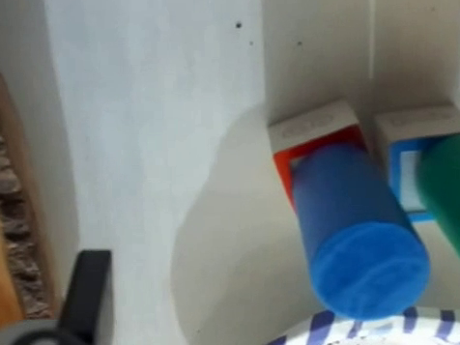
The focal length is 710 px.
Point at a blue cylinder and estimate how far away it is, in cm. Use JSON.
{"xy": [366, 253], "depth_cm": 17.7}
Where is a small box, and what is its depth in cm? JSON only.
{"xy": [409, 129], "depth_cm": 23.2}
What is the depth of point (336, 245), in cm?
17.7
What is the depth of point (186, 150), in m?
0.26
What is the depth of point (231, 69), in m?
0.25
